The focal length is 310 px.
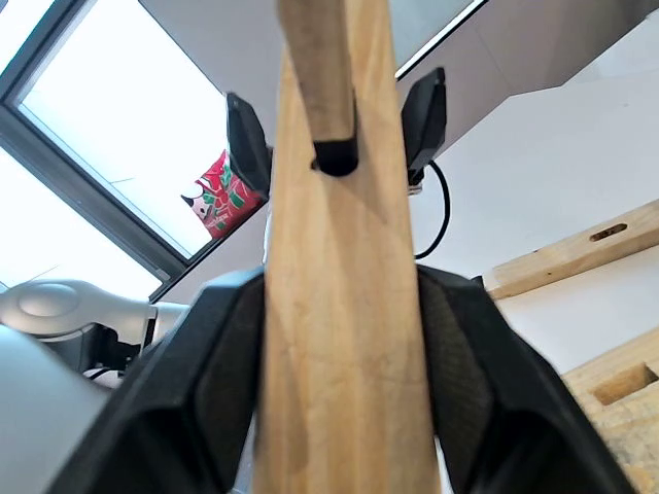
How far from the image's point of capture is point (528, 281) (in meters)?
0.318

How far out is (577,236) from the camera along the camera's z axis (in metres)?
0.307

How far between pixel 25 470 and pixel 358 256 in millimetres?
219

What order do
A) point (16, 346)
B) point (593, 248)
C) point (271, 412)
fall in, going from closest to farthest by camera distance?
point (271, 412), point (16, 346), point (593, 248)

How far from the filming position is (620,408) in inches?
7.23

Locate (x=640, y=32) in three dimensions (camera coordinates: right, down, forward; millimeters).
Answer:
(580, -434, 562)

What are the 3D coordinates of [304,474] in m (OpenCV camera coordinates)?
(-0.006, 0.047, 0.069)

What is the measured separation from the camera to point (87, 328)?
242 millimetres

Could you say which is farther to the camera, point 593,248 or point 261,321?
point 593,248

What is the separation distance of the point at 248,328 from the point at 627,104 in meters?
0.614

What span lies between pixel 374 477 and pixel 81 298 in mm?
282

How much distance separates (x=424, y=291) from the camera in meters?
0.079

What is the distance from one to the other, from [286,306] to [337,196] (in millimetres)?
35

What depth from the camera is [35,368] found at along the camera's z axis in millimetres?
197

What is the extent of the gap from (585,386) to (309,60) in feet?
0.867

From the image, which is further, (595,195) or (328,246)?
(595,195)

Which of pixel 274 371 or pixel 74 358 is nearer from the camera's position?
pixel 274 371

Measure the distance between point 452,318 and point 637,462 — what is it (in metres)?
0.191

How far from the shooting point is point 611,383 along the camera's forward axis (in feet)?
0.678

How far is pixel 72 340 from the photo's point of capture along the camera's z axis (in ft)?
0.768

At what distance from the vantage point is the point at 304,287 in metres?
0.082

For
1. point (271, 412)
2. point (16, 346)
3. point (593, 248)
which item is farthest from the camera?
point (593, 248)

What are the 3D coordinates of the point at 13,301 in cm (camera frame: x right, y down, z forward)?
(-23.6, 2.9, 22.8)
